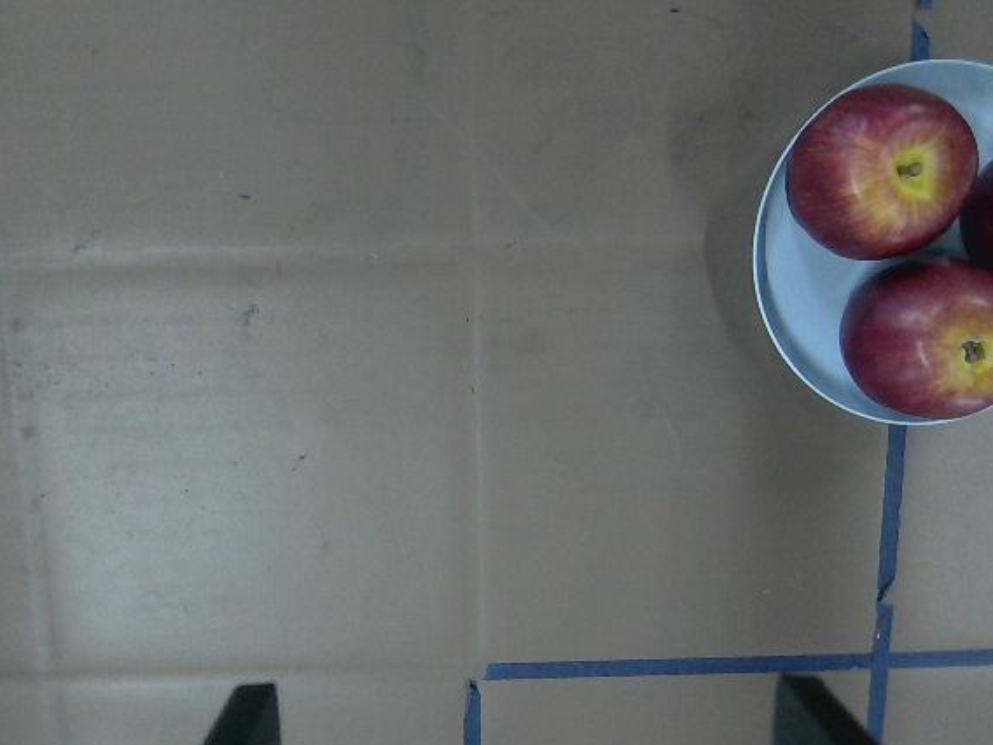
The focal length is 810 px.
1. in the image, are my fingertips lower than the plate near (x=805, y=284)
Yes.
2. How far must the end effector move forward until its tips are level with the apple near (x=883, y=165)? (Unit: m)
0.212 m.
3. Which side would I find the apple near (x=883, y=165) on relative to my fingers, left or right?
Right.
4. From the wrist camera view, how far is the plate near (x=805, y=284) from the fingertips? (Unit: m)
0.336 m.
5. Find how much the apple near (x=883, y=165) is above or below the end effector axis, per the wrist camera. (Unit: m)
Up 0.143 m.
